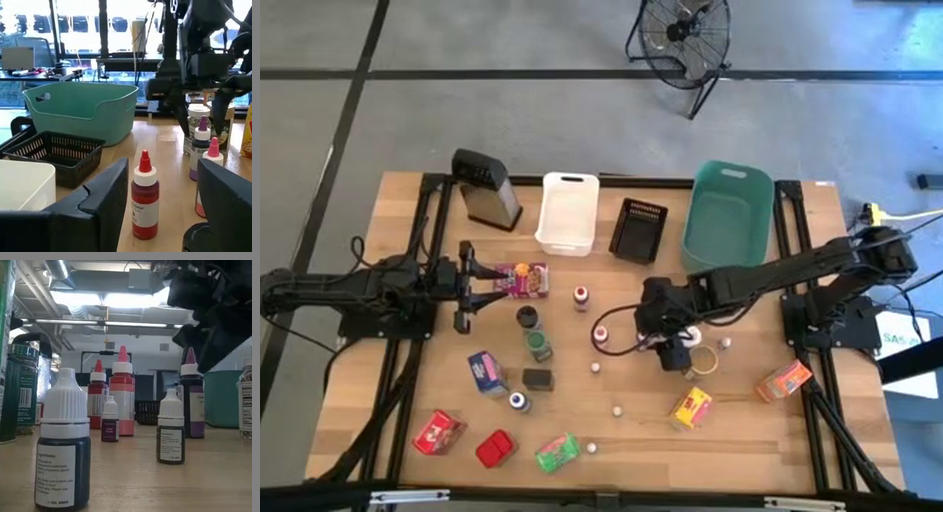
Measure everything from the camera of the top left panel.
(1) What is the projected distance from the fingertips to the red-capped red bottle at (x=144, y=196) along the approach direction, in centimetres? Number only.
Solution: 12.8
